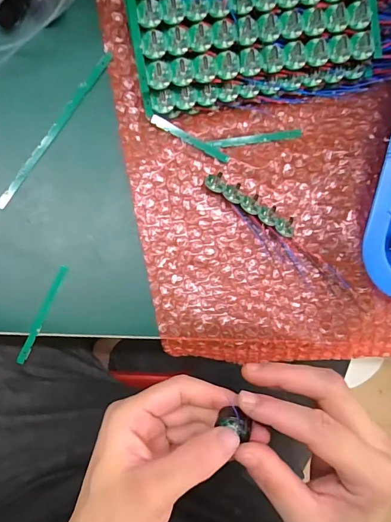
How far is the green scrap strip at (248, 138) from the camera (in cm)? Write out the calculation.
Edges: (212, 144), (302, 133)
Actual size ~ 6.1 cm
Size in the image = sqrt((302 - 212)**2 + (144 - 133)**2) = 91 px
Focal length ~ 390 px
Distance from the camera = focal length * actual size / size in the image = 390 * 6.1 / 91 = 26.1 cm
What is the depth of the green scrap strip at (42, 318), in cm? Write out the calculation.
Edges: (64, 266), (19, 364)
Actual size ~ 7.3 cm
Size in the image = sqrt((64 - 19)**2 + (364 - 266)**2) = 108 px
Distance from the camera = focal length * actual size / size in the image = 390 * 7.3 / 108 = 26.4 cm
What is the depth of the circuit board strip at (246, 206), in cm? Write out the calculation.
Edges: (206, 176), (293, 232)
Actual size ~ 7.0 cm
Size in the image = sqrt((293 - 206)**2 + (232 - 176)**2) = 103 px
Distance from the camera = focal length * actual size / size in the image = 390 * 7.0 / 103 = 26.5 cm
